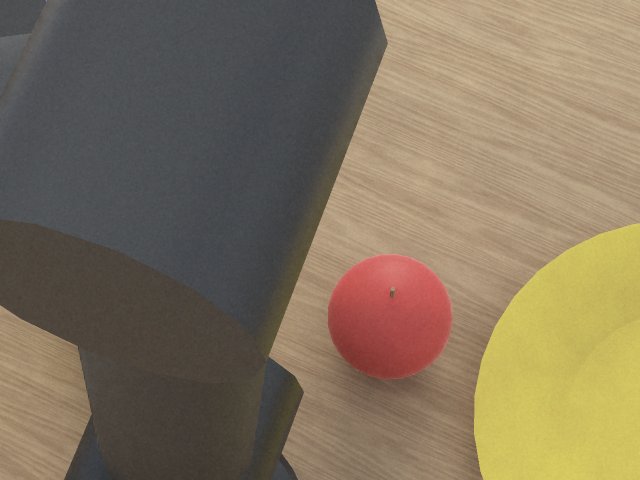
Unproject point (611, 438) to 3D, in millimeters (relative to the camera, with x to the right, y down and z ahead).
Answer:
(169, 115, 927)

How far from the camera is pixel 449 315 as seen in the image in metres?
0.91

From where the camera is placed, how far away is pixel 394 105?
1018mm

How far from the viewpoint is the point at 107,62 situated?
15.44 inches

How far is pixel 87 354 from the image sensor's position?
539mm

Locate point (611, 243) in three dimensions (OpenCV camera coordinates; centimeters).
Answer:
(17.6, 0.2, 96.2)

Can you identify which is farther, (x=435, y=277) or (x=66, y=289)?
(x=435, y=277)

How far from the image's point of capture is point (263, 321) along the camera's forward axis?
1.314 feet

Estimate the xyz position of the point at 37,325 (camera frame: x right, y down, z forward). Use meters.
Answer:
(-0.080, 0.024, 0.451)

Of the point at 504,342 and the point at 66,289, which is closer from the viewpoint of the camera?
the point at 66,289

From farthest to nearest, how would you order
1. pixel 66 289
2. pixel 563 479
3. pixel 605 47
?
pixel 605 47, pixel 563 479, pixel 66 289

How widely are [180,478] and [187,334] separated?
249 mm

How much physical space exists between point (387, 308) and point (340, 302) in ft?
0.10

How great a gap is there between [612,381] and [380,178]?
0.19 meters

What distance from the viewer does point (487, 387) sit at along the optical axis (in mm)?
926

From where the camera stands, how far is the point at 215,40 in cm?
39.5

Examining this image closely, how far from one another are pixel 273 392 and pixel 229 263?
1.176 feet

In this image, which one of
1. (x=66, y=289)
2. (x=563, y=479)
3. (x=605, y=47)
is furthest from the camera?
(x=605, y=47)

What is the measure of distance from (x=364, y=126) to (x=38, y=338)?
0.24m

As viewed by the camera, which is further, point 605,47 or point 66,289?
point 605,47

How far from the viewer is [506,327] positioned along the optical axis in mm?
941

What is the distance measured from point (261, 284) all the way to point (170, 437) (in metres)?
0.20

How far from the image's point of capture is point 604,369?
94.3 centimetres
